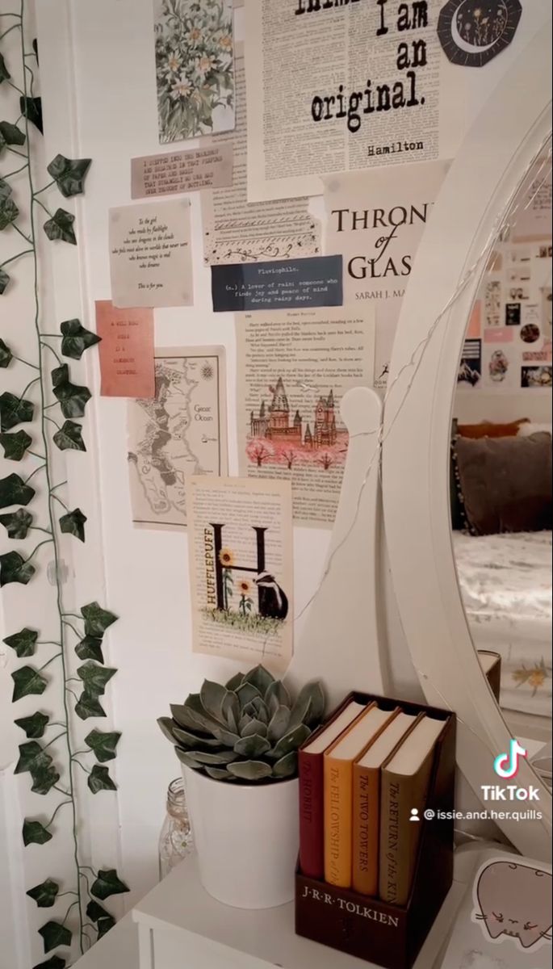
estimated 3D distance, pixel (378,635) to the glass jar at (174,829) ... 11.8 inches.
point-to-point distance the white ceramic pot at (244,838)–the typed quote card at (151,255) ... 19.5 inches.
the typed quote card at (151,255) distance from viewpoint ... 40.0 inches.
